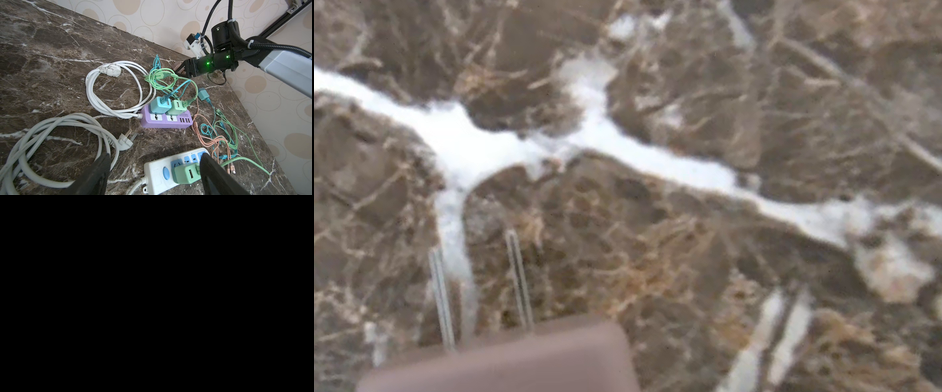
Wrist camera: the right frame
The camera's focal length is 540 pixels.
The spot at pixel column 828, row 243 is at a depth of 0.112 meters.
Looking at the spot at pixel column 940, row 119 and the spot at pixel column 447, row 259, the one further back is the spot at pixel column 940, row 119.
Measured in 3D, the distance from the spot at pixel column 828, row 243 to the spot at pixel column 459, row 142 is 0.073 meters.
